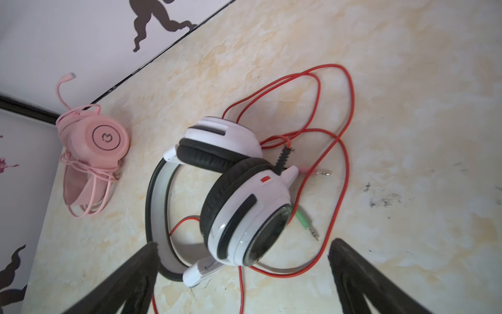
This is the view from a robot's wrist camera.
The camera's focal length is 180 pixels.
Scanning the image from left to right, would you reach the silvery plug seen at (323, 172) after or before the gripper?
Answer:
After.
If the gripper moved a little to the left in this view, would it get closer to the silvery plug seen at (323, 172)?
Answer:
No.
